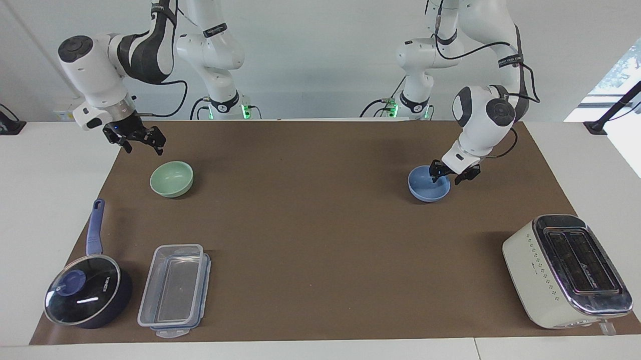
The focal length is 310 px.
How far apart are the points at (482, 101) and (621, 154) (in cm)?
90.3
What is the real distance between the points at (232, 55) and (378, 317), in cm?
97.2
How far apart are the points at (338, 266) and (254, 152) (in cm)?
52.4
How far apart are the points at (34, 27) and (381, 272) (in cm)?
196.7
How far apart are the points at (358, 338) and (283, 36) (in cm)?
144.6
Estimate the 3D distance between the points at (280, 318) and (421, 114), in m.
1.01
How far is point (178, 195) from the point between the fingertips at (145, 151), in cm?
17.2
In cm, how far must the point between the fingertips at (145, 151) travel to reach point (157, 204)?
19.5
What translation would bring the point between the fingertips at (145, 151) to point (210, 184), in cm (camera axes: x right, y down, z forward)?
13.6, 9.9, 15.4
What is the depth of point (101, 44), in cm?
66.1
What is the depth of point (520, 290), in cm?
84.3
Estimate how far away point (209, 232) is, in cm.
95.3
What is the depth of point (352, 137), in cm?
120.4
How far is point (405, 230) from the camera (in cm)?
97.1
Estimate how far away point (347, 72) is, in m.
1.79
